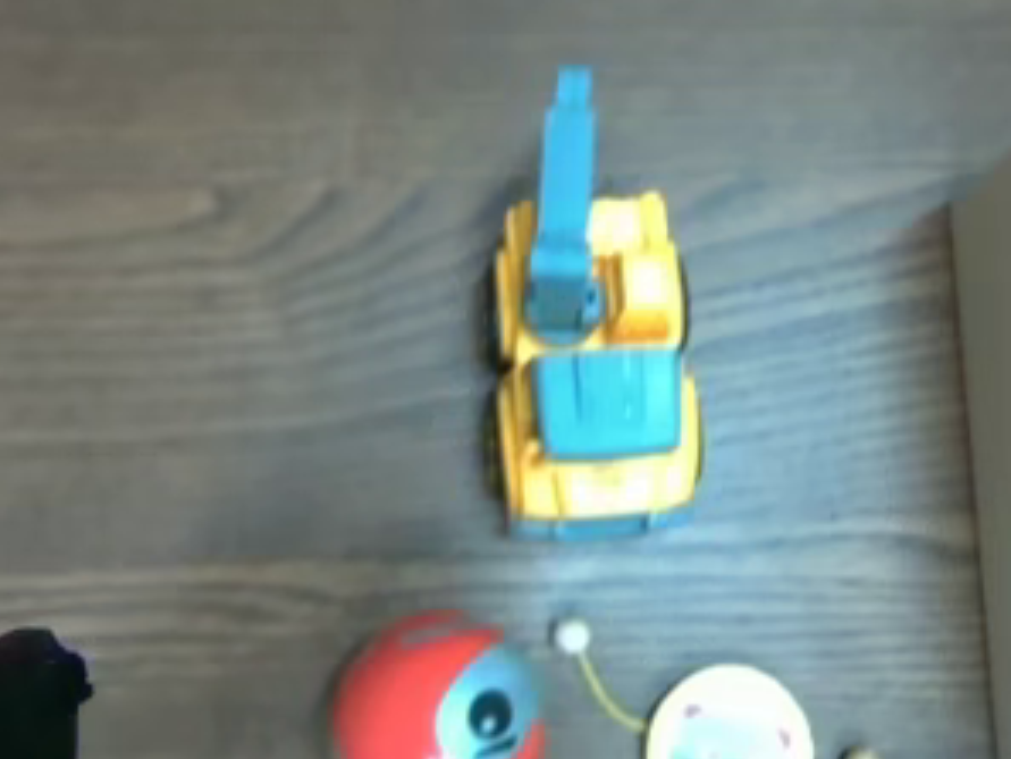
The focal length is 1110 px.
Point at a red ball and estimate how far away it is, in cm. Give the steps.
Pixel: (434, 726)
Opposite edges: (339, 758), (536, 693)
Apparent size = √((536 - 339)² + (758 - 693)²) = 207 px
Physical size ≈ 5.3 cm
Distance from the camera = focal length × physical size / apparent size = 1110 × 5.3 / 207 = 28.4 cm
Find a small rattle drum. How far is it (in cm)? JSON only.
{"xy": [723, 757], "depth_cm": 33.1}
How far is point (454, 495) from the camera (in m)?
0.35
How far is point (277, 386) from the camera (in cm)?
35.4
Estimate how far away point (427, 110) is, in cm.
38.1
